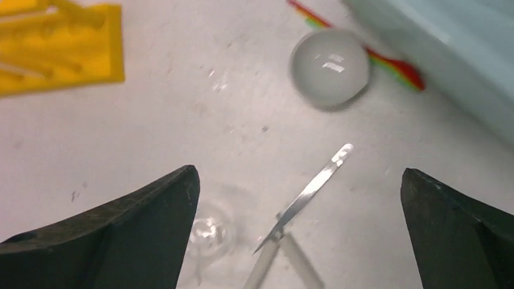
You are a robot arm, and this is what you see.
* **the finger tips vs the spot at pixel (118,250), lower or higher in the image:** higher
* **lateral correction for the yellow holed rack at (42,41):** left
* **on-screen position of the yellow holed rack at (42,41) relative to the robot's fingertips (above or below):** above
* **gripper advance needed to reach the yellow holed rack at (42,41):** 20 centimeters
